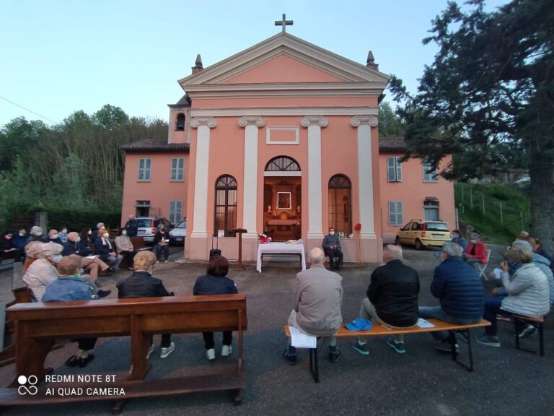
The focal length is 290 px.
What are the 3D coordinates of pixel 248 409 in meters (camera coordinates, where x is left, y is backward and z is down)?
(0.26, -2.63, 1.83)

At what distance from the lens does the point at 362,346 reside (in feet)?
12.3

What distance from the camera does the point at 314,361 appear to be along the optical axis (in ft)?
10.8

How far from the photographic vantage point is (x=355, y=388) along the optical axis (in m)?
2.95

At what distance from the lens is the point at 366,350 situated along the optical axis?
147 inches

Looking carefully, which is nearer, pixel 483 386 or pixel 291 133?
pixel 483 386

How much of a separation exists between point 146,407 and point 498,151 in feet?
25.7

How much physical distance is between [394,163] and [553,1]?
13.3 metres

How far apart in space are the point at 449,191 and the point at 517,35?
13669 millimetres

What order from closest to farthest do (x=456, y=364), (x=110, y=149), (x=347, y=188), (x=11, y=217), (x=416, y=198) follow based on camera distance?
(x=456, y=364), (x=347, y=188), (x=11, y=217), (x=416, y=198), (x=110, y=149)

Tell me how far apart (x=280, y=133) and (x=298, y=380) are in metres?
9.32

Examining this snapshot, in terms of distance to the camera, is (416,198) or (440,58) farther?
(416,198)

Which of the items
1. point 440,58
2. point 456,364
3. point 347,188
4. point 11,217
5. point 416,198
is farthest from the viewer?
point 416,198

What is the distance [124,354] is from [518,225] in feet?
90.0

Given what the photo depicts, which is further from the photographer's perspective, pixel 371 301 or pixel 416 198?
pixel 416 198

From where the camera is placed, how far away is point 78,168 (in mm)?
24922

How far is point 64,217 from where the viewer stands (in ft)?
55.5

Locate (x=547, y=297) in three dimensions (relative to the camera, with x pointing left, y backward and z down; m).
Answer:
(-3.39, -3.63, 1.13)

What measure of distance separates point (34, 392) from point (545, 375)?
5.19 metres

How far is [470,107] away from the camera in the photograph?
7387mm

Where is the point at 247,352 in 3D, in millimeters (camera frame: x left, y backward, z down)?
(389, -3758, 1880)

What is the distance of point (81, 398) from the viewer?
2.48 meters

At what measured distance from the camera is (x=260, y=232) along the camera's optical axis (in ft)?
34.8
